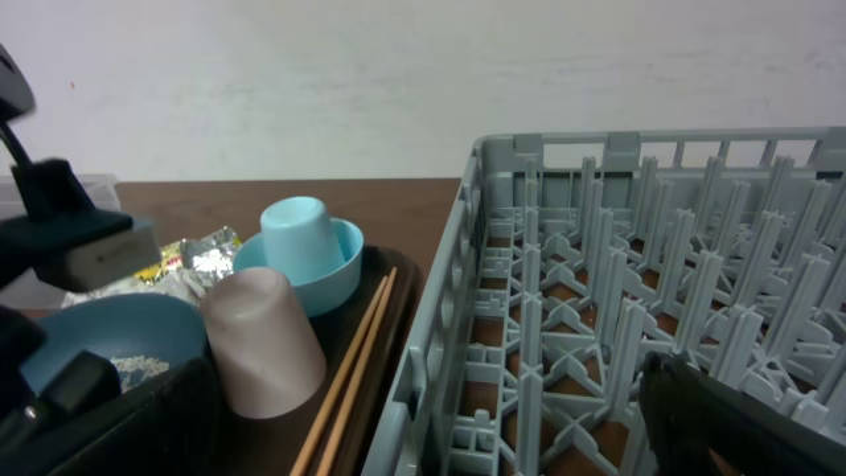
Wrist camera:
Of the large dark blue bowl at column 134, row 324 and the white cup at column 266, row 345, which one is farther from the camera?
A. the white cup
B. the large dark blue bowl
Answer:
B.
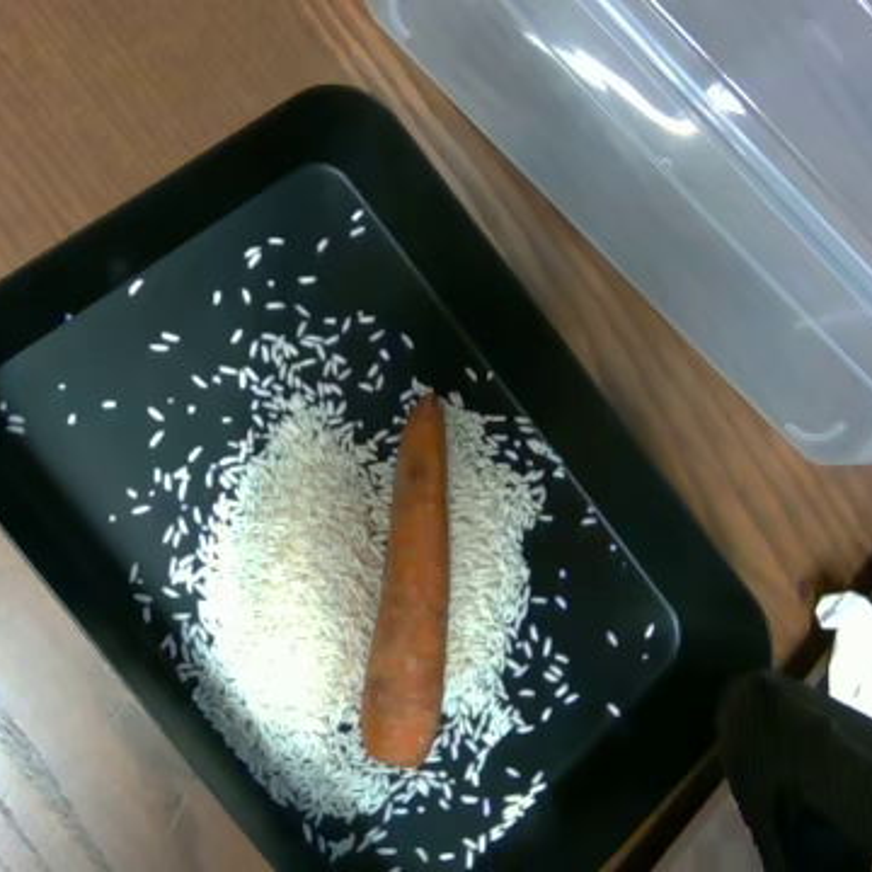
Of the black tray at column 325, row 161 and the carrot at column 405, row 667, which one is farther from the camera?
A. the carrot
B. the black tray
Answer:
B.
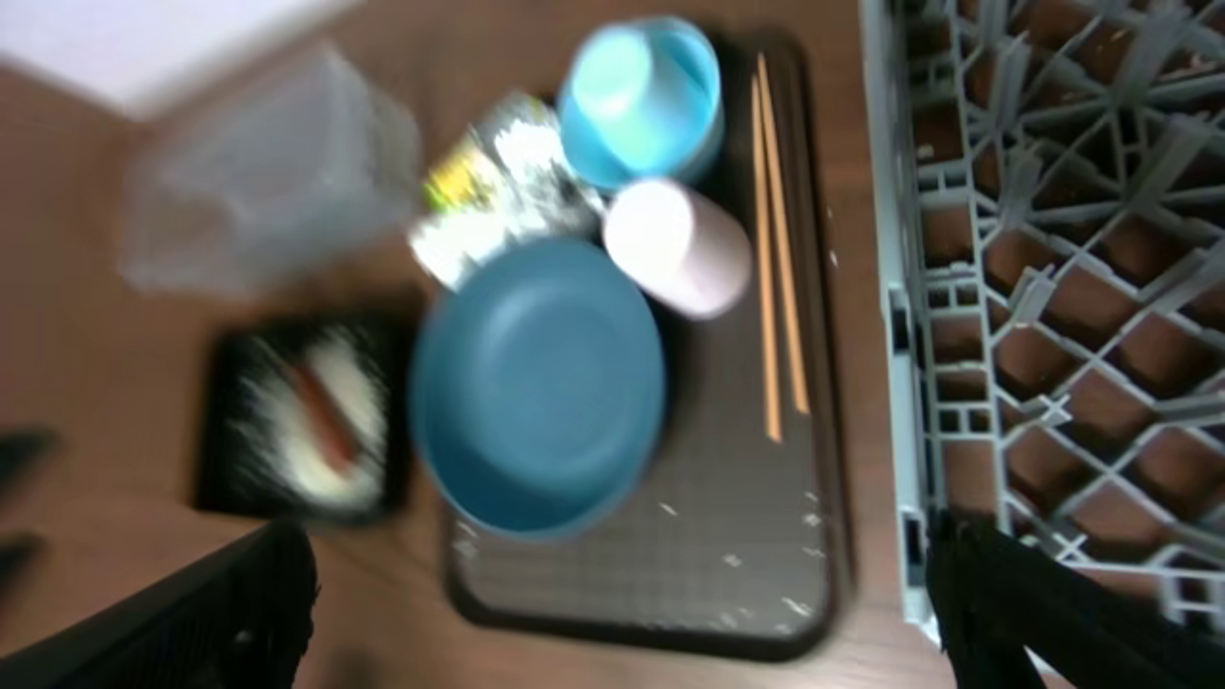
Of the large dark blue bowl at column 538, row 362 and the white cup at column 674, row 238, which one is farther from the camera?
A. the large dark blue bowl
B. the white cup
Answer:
A.
